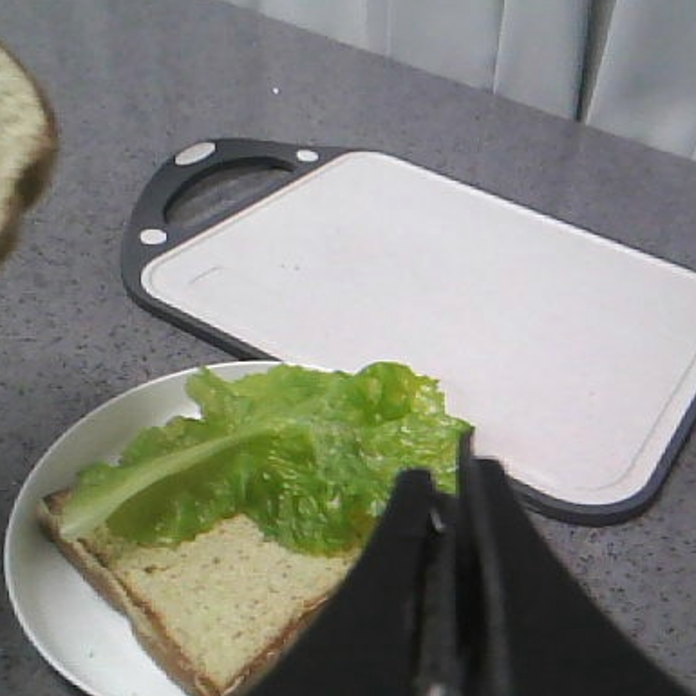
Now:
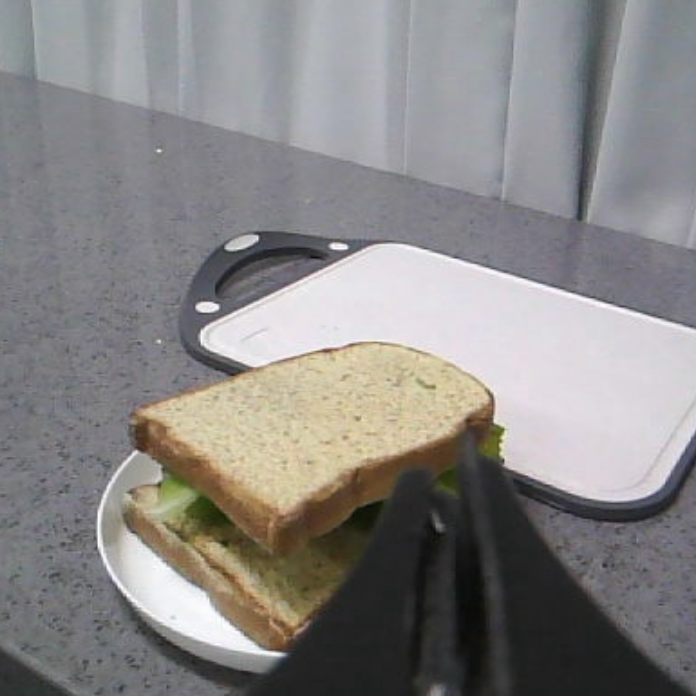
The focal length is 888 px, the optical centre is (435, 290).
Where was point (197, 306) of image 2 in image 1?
[142, 235]
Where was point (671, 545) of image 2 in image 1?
[651, 556]
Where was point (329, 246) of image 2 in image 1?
[297, 156]
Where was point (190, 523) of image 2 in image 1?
[113, 542]
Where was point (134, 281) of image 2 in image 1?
[74, 195]
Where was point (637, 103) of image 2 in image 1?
out of view
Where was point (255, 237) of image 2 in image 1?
[211, 146]
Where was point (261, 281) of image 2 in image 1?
[217, 199]
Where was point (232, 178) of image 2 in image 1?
[193, 56]
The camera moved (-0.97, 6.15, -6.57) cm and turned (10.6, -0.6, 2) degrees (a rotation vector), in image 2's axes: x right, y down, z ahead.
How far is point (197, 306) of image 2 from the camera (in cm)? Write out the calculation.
Same point in image 1: (142, 235)
Lens distortion: small
Corrected for the turn = (142, 235) rotated by (-10.6, 0.6, -2) degrees = (151, 410)
Parallax in y = 410 - 306 = 104 px
Pixels from centre = 410 - 290 = 120 px
Depth = (focal length * move down - pixels from centre * move ahead) / parallax = (888 * 6.15 - 120 * (-6.57)) / 104 = (5461.2 - (-788.4)) / 104 = 6249.6 / 104 = 60.1 cm
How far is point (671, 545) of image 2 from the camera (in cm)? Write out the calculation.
Same point in image 1: (651, 556)
Lens distortion: small
Corrected for the turn = (651, 556) rotated by (-10.6, 0.6, -2) degrees = (691, 740)
Parallax in y = 740 - 545 = 195 px
Pixels from centre = 740 - 290 = 450 px
Depth = (focal length * move down - pixels from centre * move ahead) / parallax = (888 * 6.15 - 450 * (-6.57)) / 195 = (5461.2 - (-2956.5)) / 195 = 8417.7 / 195 = 43.2 cm
